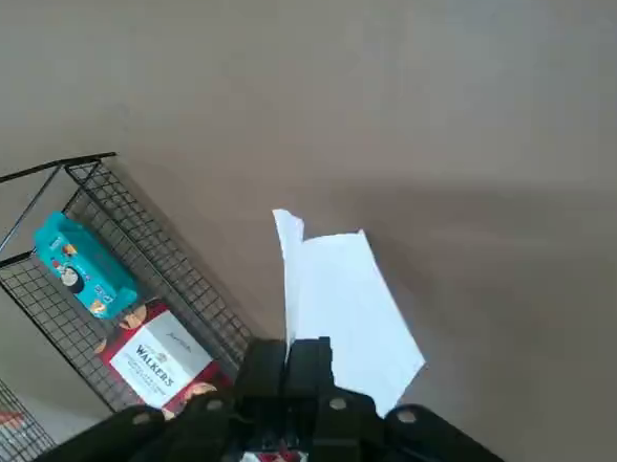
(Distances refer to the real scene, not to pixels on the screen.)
What's the as-the-crow-flies distance from the spot at pixel (4, 335) to the spot at pixel (245, 393)? A rough figure will do.
Answer: approx. 0.61 m
Tell me the distance from the viewpoint to the spot at pixel (471, 180). A rough figure will do.
Answer: approx. 0.32 m
is the spot at pixel (301, 355) more distant from the lens than the spot at pixel (93, 215)
Answer yes or no.
Answer: no
The spot at pixel (587, 254) further away than the spot at pixel (99, 444)? Answer yes or no.
Answer: yes
Distance of the spot at pixel (4, 335) from the lens? A rough figure will do.
Answer: approx. 0.56 m
What's the camera depth reading for the spot at pixel (245, 393)? A rough figure will do.
Answer: approx. 0.11 m
If you measured straight from the spot at pixel (301, 355) to the spot at pixel (587, 254) with a ruler, what would you get? A rough figure will do.
Answer: approx. 0.28 m
